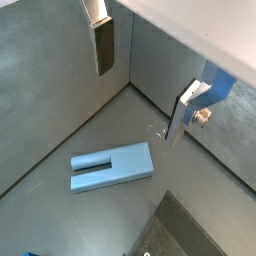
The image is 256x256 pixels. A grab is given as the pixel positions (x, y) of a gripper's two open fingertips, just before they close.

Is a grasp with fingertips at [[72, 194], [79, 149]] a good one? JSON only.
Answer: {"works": false, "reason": "off_balance"}

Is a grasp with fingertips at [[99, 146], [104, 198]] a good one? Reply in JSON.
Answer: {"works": true}

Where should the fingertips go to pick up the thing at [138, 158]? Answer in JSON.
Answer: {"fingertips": [[109, 147], [114, 192]]}

